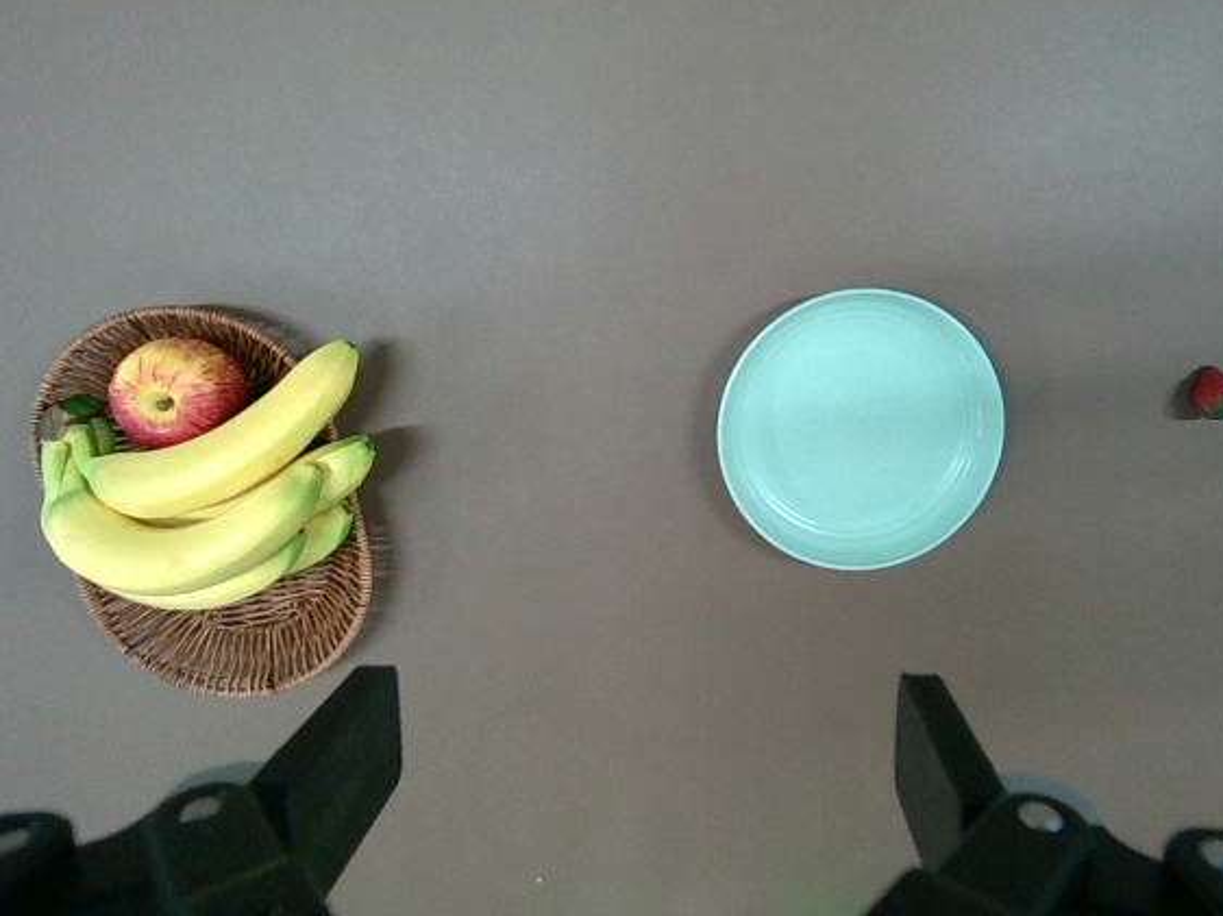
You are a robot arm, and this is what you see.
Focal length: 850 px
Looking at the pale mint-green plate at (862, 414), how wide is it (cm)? 19.7 cm
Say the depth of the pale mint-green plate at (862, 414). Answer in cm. 59.7 cm
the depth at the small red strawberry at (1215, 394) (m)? 0.582 m
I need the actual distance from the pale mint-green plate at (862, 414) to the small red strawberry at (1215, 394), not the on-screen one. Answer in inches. 9.6 in
